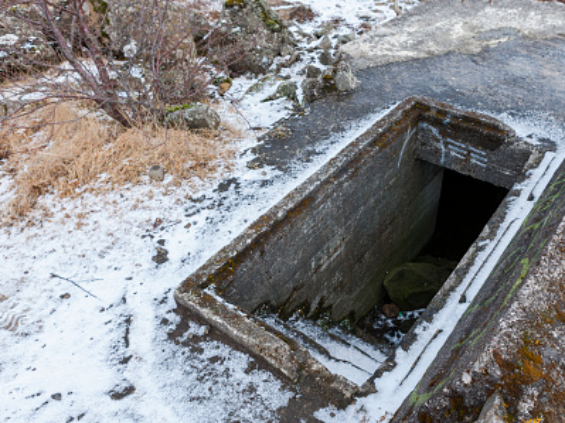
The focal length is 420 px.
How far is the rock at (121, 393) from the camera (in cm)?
241.8
